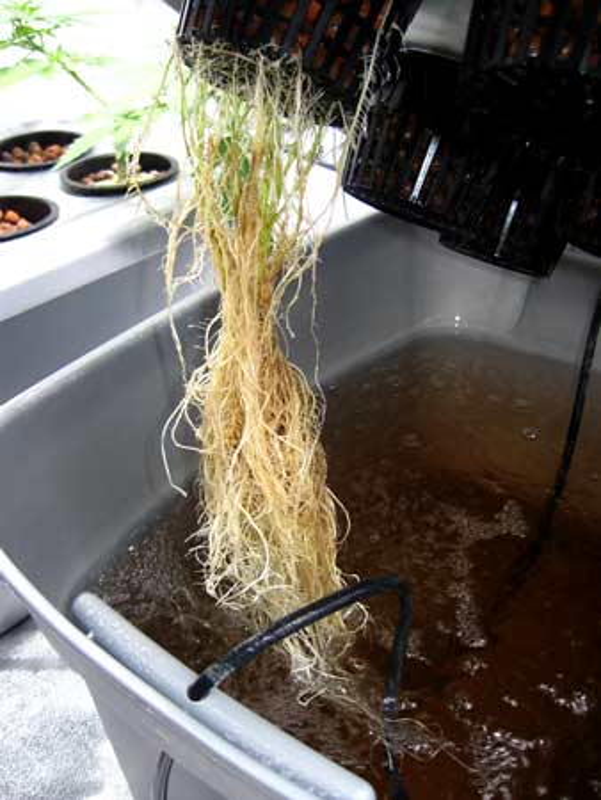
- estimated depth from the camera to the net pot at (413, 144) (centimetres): 74.3
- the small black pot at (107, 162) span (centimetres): 11.4
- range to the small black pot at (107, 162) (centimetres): 118.3
